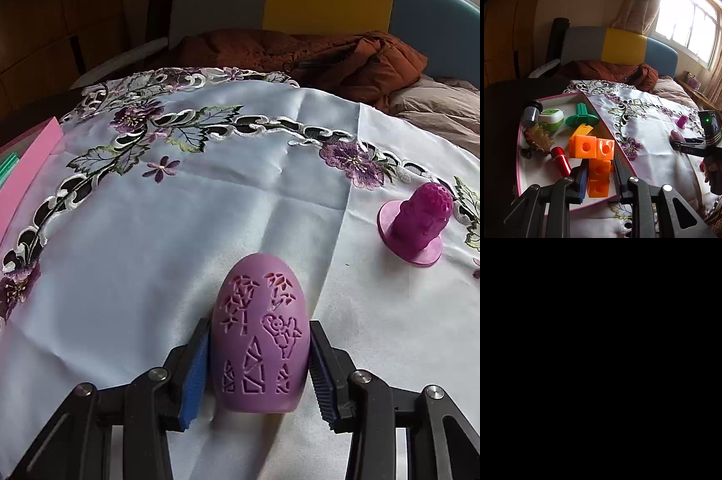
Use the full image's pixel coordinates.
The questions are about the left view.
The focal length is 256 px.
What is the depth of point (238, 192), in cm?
16.6
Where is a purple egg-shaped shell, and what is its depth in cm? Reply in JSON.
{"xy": [260, 339], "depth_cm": 9.7}
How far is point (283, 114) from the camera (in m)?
0.224
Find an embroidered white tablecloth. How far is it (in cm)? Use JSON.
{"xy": [176, 227], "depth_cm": 14.9}
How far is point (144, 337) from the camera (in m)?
0.115
